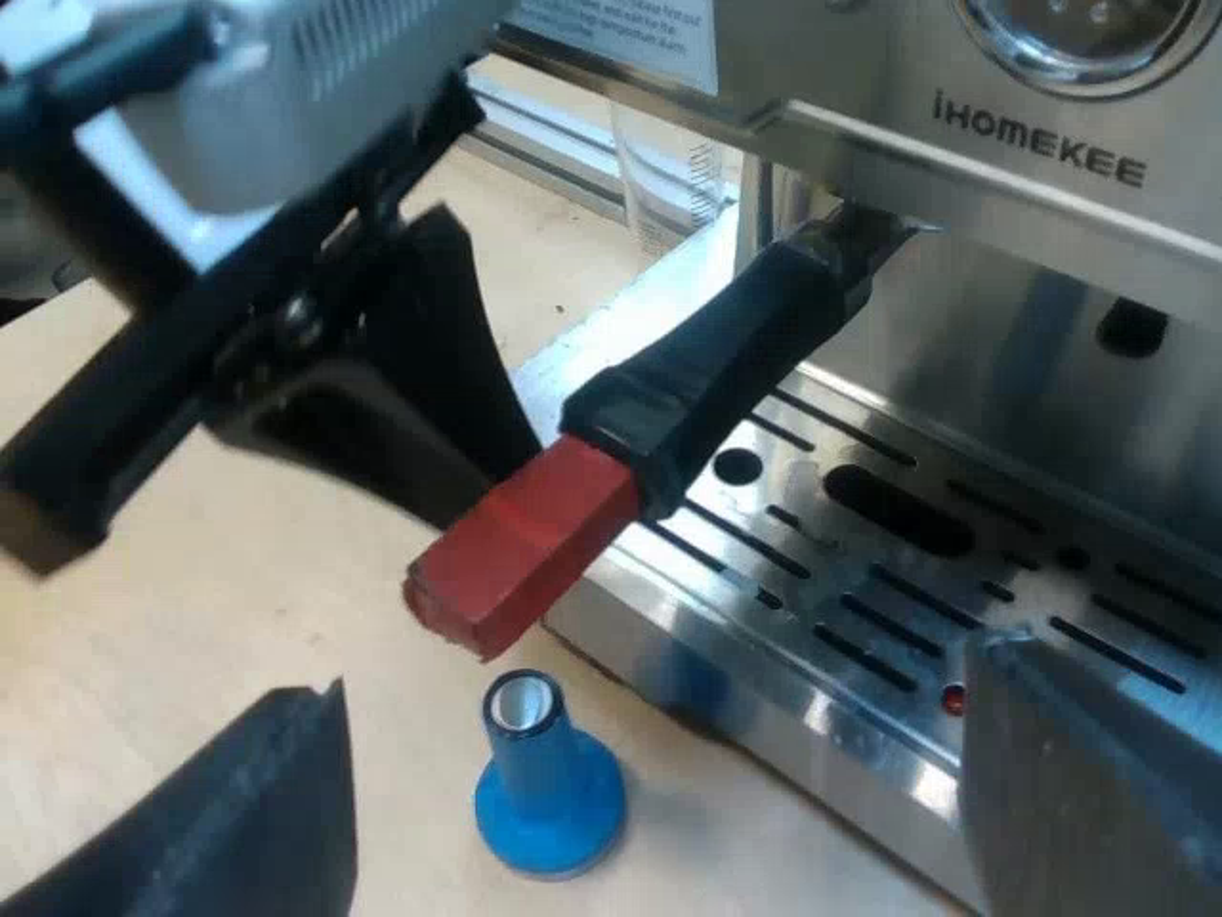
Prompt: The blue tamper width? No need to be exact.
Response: I'd put it at 46mm.

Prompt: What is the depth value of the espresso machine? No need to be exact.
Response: It's about 382mm away.

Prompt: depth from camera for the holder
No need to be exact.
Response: Around 250mm.

